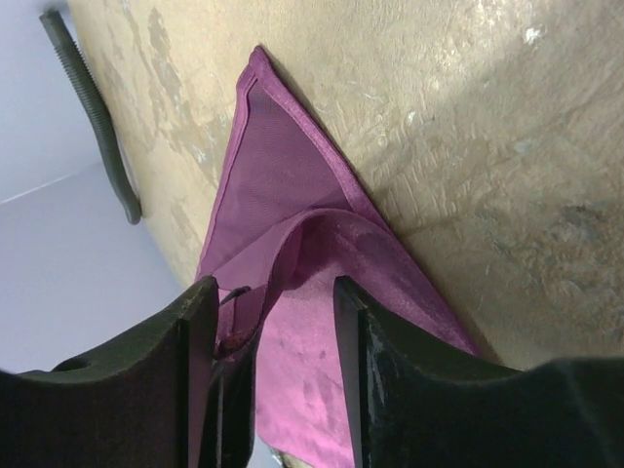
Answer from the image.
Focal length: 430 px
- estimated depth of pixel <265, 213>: 22.0 centimeters
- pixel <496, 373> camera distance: 7.0 centimeters
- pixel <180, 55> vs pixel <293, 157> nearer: pixel <293, 157>
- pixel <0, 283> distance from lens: 70.4 centimeters
